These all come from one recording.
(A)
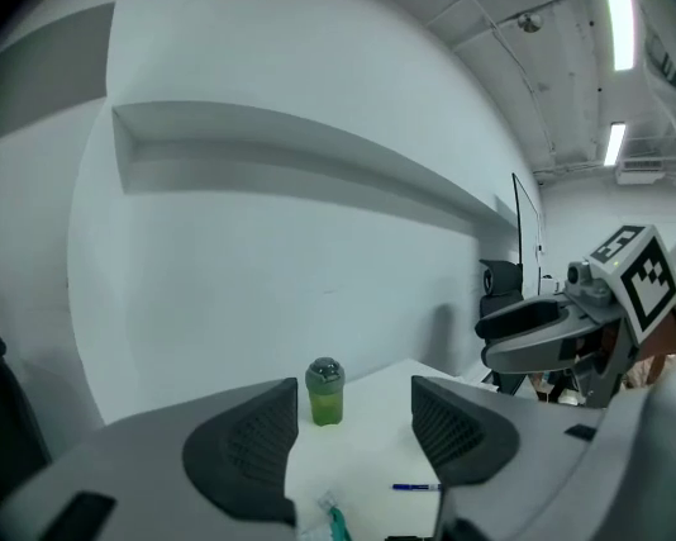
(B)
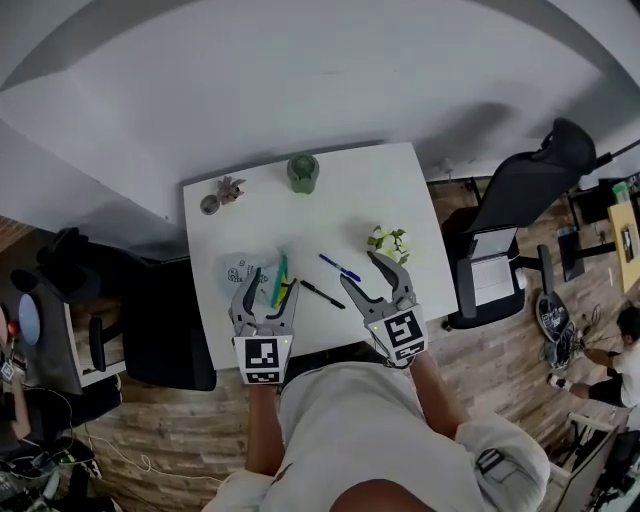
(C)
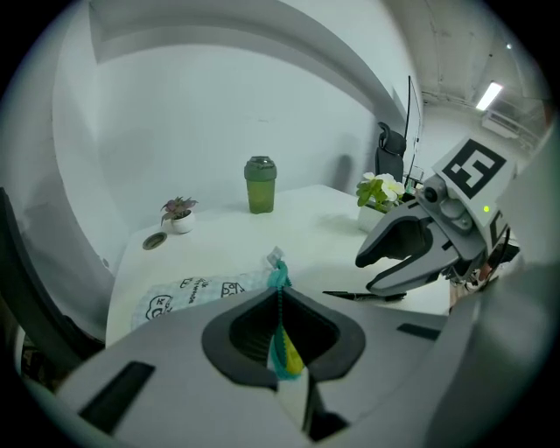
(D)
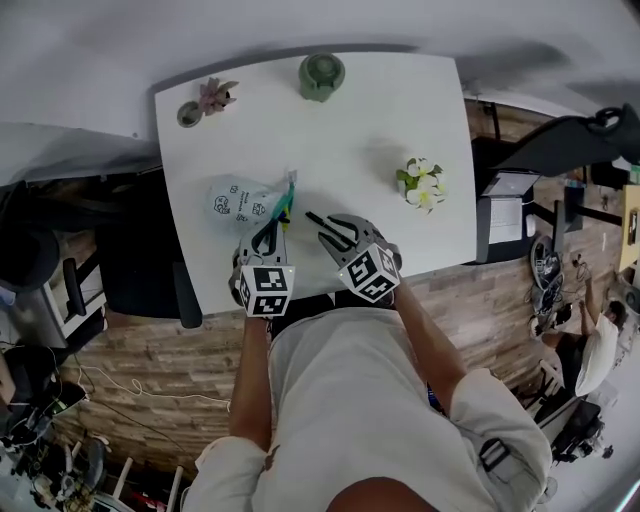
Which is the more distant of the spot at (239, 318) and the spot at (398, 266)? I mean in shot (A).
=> the spot at (398, 266)
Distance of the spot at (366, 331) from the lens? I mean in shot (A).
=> approximately 66.2 centimetres
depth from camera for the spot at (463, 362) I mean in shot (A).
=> approximately 106.6 centimetres
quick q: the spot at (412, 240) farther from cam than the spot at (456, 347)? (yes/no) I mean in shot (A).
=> no
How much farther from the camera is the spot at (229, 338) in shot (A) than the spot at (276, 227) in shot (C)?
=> 13.2 centimetres
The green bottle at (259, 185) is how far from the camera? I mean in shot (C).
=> approximately 32.7 centimetres
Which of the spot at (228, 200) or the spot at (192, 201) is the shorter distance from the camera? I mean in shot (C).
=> the spot at (192, 201)
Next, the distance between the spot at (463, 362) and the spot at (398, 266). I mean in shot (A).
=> approximately 96.3 centimetres
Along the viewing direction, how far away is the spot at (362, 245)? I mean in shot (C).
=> approximately 15.9 centimetres
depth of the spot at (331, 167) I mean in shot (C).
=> approximately 78.0 centimetres
